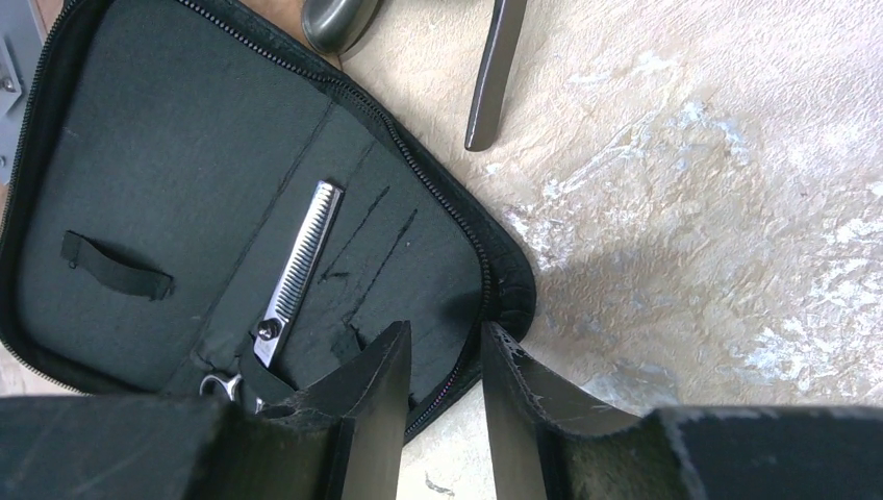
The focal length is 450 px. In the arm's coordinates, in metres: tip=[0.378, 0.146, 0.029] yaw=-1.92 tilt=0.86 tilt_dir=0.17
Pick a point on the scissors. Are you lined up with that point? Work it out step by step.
Scissors: at (289, 292)
Spot straight below the gripper: (453, 331)
Offset right in the picture ≈ -0.074 m
Offset up in the picture ≈ 0.008 m
Picture right, in the arm's axes = (cos(yaw), sin(yaw)) = (cos(-1.92), sin(-1.92)) = (-0.342, -0.940)
Picture up, in the arm's axes = (-sin(yaw), cos(yaw)) = (0.940, -0.342)
Move = offset right * picture right + offset up * picture up = -0.074 * (-0.342, -0.940) + 0.008 * (0.940, -0.342) = (0.033, 0.067) m
Target = tip + move = (0.378, 0.146) + (0.033, 0.067) = (0.411, 0.213) m
Distance to move = sqrt(0.033^2 + 0.067^2) = 0.075 m
Lined up (within 0.02 m)? 0.075 >= 0.02, so no
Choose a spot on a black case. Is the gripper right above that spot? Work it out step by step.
Black case: at (194, 120)
Spot straight below the gripper: (453, 331)
Offset right in the picture ≈ -0.089 m
Offset up in the picture ≈ 0.074 m
Picture right, in the arm's axes = (cos(yaw), sin(yaw)) = (cos(-1.92), sin(-1.92)) = (-0.342, -0.940)
Picture up, in the arm's axes = (-sin(yaw), cos(yaw)) = (0.940, -0.342)
Move = offset right * picture right + offset up * picture up = -0.089 * (-0.342, -0.940) + 0.074 * (0.940, -0.342) = (0.100, 0.058) m
Target = tip + move = (0.378, 0.146) + (0.100, 0.058) = (0.478, 0.204) m
Distance to move = sqrt(0.100^2 + 0.058^2) = 0.116 m
Lined up (within 0.02 m)? 0.116 >= 0.02, so no
